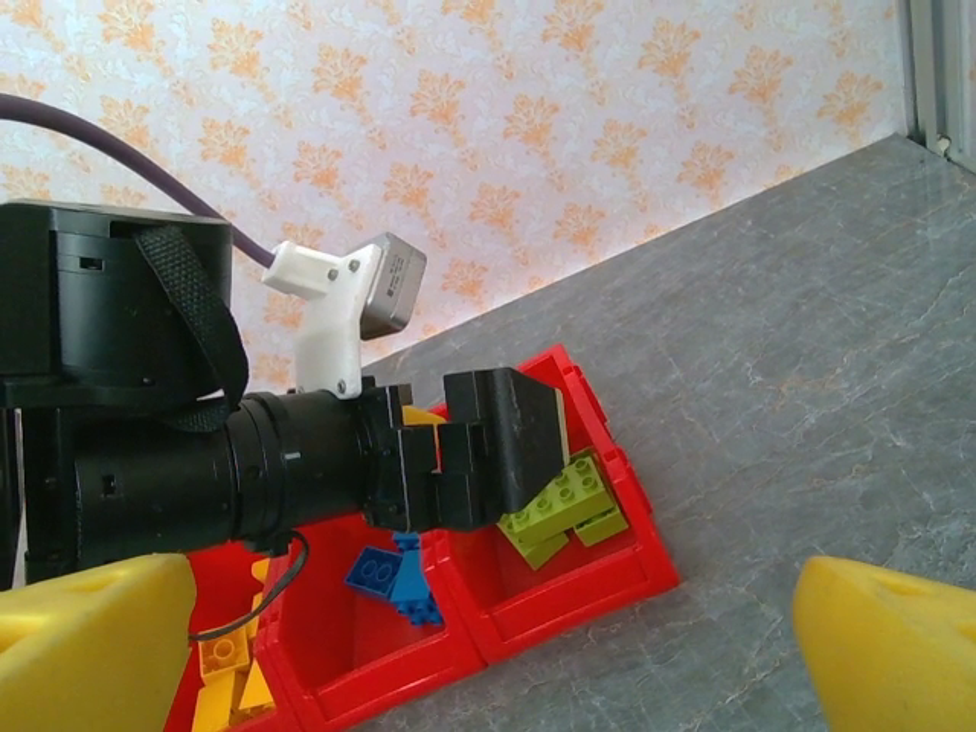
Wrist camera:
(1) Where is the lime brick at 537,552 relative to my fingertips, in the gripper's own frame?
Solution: In the gripper frame, the offset from the fingertips to the lime brick at 537,552 is 28 mm right, 212 mm down and 229 mm forward.
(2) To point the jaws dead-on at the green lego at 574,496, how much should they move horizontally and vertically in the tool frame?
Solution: Move the gripper 50 mm right and 169 mm down.
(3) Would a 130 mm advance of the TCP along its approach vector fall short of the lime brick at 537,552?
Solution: yes
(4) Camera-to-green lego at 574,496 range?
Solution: It's roughly 376 mm from the lens.
